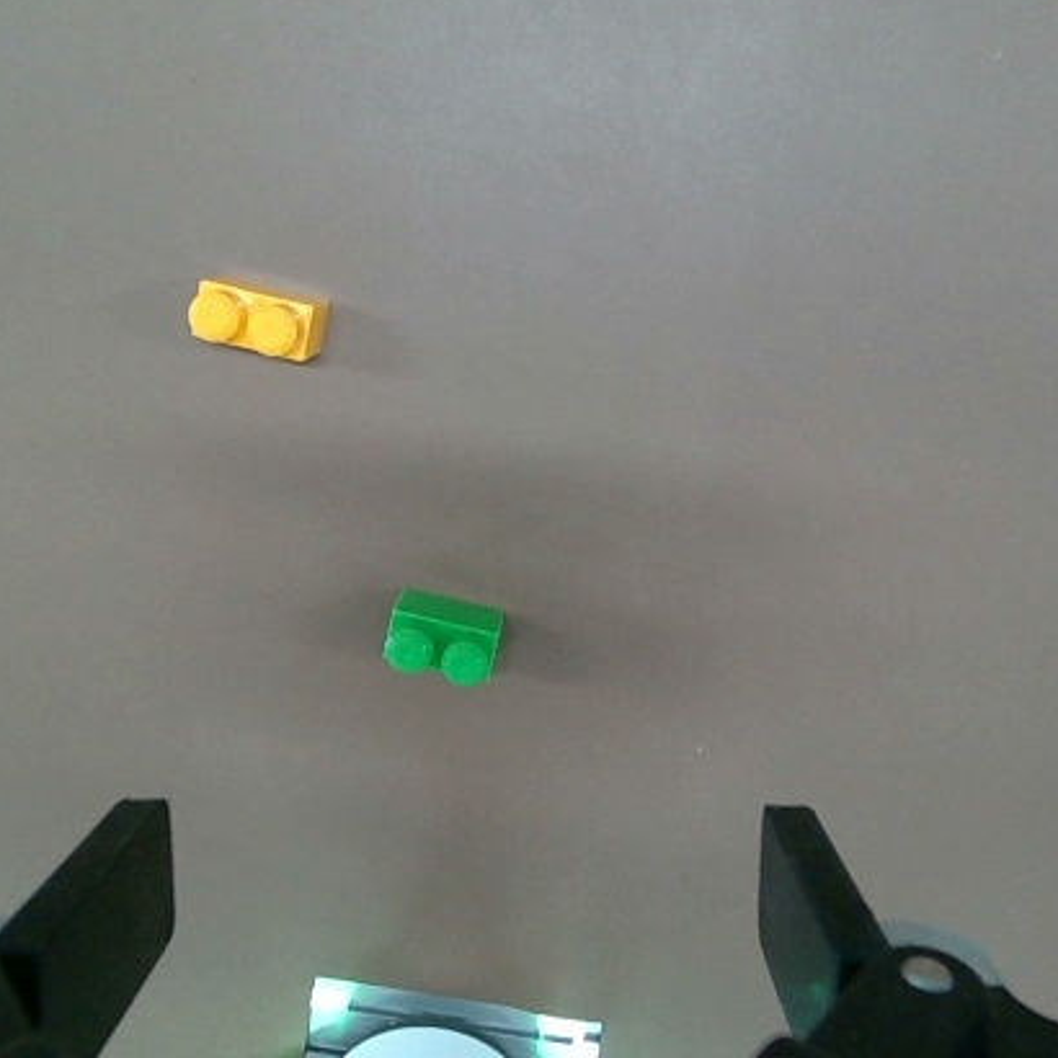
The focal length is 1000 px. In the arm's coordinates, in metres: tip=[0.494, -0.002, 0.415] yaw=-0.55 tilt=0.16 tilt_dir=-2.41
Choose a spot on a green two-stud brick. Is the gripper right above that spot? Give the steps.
Green two-stud brick: at (442, 633)
Going straight down, the gripper lands at: (549, 383)
Gap right in the image ≈ -0.061 m
Gap up in the image ≈ -0.135 m
Image right, in the arm's axes = (cos(yaw), sin(yaw)) = (cos(-0.55), sin(-0.55)) = (0.853, -0.523)
Image up, in the arm's axes = (-sin(yaw), cos(yaw)) = (0.523, 0.853)
Move = gap right · image right + gap up · image up = -0.061 · (0.853, -0.523) + (-0.135) · (0.523, 0.853) = (-0.123, -0.083) m
Target = tip + move = (0.494, -0.002) + (-0.123, -0.083) = (0.371, -0.085) m
Length of the move = √((-0.123)² + (-0.083)²) = 0.148 m
Lined up (within 0.02 m)? 0.148 ≥ 0.02, so no
